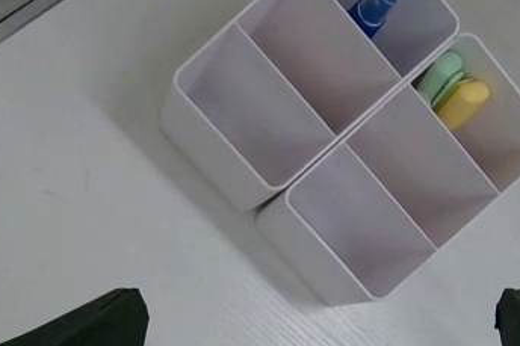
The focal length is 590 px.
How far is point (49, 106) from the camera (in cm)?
38.3
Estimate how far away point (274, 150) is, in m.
0.420
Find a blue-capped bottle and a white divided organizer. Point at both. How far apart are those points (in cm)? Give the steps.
Blue-capped bottle: pixel (368, 12), depth ≈ 36.3 cm
White divided organizer: pixel (298, 111), depth ≈ 37.0 cm
Gap across the image ≈ 7.3 cm
Depth gap = 37.0 − 36.3 = 0.7 cm
Total distance = √(gap across the image² + depth gap²) = √(7.3² + 0.7²) = 7.3 cm
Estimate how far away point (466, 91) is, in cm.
38.2
